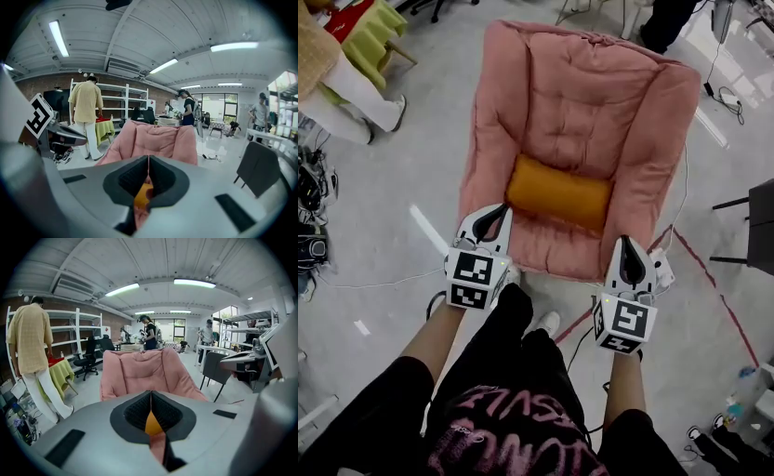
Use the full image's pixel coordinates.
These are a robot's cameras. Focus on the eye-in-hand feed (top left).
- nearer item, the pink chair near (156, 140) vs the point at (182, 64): pink chair near (156, 140)
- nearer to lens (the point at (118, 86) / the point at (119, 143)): point at (119, 143)
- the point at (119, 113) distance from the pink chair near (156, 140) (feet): 9.2
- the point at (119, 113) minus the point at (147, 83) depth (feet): -1.6
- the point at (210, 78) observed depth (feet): 8.0
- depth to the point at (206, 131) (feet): 11.2
